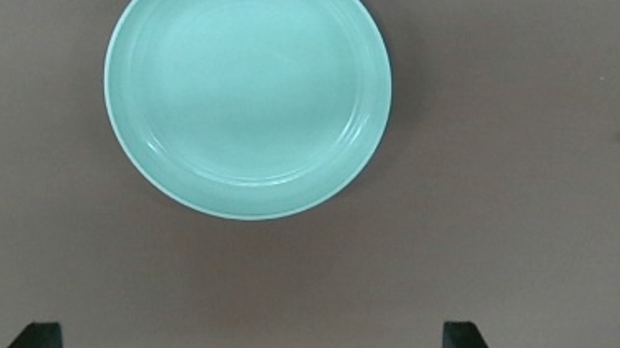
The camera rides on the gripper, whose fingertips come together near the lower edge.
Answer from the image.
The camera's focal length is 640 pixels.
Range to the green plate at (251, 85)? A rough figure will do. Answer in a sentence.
The depth is 46 cm.
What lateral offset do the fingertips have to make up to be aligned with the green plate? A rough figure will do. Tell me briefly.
2 cm to the left, roughly.
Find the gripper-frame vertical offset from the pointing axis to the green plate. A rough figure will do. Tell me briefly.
Around 4 cm up, I think.
